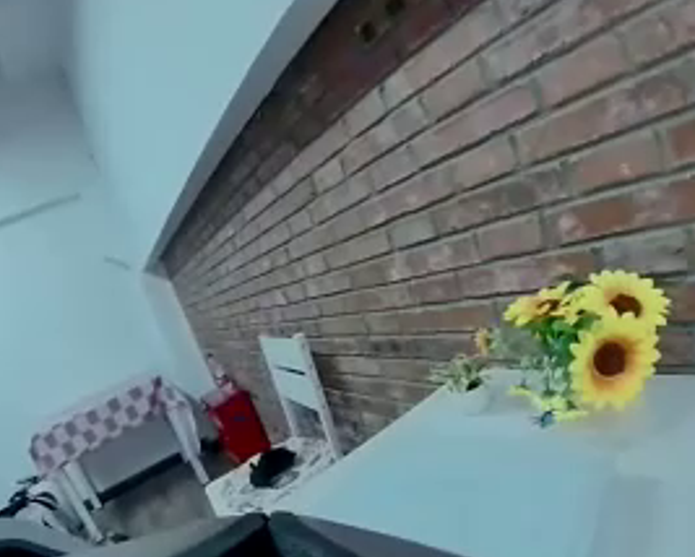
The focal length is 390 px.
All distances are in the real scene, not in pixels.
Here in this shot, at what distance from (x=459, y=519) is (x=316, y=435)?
116.8 cm

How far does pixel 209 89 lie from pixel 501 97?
25.31 inches

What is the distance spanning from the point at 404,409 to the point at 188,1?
1.093 m

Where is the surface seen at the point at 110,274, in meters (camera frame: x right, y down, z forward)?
(-1.630, -0.061, 2.418)

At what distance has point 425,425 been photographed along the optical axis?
0.545m

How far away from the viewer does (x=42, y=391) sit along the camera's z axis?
2019 millimetres

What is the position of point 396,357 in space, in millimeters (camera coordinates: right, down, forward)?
(117, 182, 906)

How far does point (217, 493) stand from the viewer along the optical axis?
115.4 cm

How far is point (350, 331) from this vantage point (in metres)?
1.022

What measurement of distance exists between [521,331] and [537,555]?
0.289 metres

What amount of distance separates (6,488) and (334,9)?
10.007 ft

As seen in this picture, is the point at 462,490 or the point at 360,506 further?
the point at 360,506

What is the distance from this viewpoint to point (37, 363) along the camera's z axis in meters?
2.033

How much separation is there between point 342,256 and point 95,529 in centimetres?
223.9

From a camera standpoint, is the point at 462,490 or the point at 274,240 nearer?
the point at 462,490

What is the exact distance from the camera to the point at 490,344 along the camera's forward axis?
0.528 meters

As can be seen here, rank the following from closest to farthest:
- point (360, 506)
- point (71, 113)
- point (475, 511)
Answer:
point (475, 511), point (360, 506), point (71, 113)

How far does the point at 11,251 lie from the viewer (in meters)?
2.040

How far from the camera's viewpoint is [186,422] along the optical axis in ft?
6.781

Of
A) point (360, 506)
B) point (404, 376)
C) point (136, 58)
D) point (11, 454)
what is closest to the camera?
point (360, 506)

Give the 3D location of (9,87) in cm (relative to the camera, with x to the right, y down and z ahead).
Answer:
(-236.3, -150.6, 211.2)

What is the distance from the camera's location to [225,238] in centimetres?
146.3

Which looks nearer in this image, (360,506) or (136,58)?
(360,506)
